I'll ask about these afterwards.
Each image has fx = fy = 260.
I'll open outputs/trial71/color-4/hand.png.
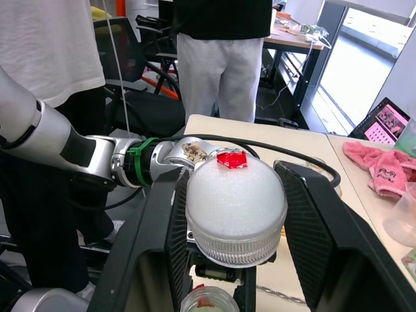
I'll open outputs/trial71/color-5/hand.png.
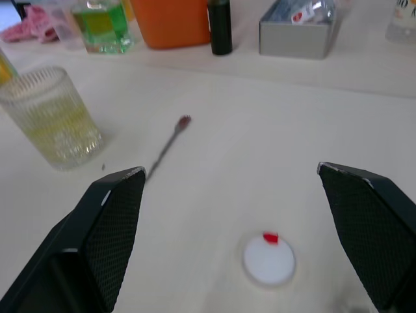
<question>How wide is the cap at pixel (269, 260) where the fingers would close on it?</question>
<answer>38 millimeters</answer>
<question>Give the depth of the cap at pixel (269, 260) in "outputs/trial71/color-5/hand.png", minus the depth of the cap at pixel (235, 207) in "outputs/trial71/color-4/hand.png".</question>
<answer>100 millimeters</answer>
